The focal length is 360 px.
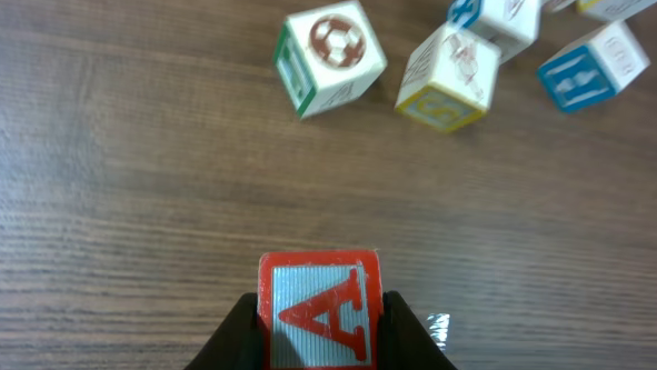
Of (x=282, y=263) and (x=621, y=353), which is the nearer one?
(x=282, y=263)

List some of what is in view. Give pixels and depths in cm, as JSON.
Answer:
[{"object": "blue-edged cube", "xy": [594, 67], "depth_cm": 17.7}, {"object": "yellow-edged cube", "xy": [448, 76], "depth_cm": 14.4}]

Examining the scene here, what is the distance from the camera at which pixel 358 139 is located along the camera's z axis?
0.161 meters

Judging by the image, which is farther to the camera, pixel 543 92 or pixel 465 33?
pixel 543 92

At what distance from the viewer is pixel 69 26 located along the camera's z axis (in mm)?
132

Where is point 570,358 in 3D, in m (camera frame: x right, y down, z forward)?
(0.117, 0.084, 0.175)

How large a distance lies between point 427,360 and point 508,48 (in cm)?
15.7

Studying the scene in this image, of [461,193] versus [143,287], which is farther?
[461,193]

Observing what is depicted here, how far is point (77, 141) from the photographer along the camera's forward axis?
0.414 ft

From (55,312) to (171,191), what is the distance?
0.175 ft

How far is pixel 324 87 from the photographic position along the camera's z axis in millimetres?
127

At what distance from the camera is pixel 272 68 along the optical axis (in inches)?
6.08

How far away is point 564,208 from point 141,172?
0.203m

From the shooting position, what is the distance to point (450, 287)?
0.530 feet

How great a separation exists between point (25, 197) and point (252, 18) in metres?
0.110

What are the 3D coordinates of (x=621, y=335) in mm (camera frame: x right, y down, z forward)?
(152, 78, 187)

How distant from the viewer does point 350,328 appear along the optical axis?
3.31 inches

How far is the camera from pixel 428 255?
161mm
